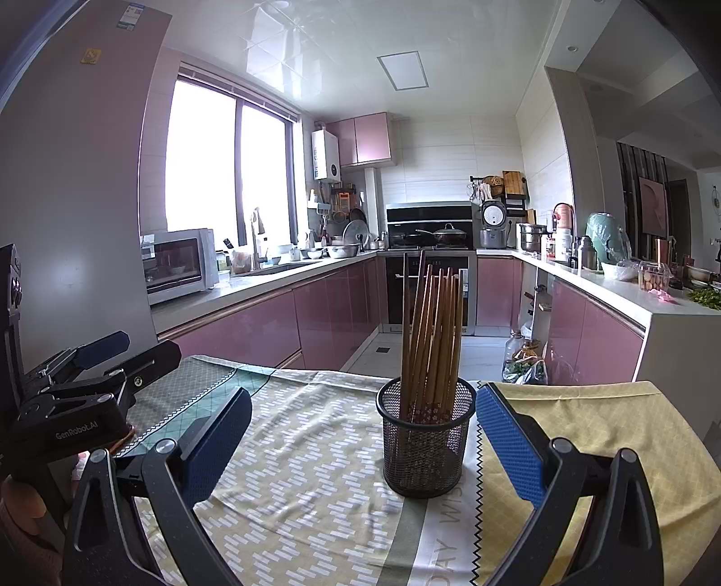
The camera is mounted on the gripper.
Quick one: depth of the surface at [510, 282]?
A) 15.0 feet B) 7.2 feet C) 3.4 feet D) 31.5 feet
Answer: B) 7.2 feet
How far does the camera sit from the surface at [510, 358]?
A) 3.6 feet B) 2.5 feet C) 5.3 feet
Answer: C) 5.3 feet
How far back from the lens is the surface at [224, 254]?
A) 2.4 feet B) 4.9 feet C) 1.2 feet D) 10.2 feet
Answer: B) 4.9 feet
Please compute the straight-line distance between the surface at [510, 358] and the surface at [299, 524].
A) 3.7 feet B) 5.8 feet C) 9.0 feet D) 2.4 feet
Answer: B) 5.8 feet
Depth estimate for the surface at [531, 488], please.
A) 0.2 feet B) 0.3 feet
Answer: A) 0.2 feet
